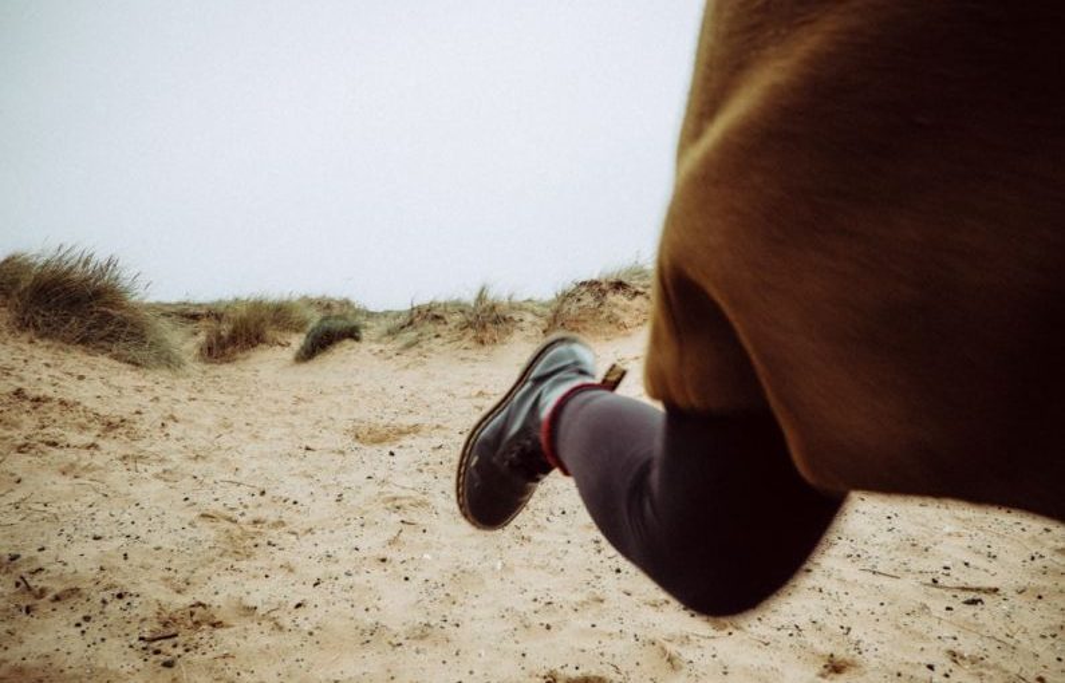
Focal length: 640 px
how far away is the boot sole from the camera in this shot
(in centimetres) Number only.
83.1
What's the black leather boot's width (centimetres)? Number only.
10.3
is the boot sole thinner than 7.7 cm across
no
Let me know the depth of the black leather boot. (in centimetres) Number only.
73.4
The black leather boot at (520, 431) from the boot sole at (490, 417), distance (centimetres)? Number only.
10.5
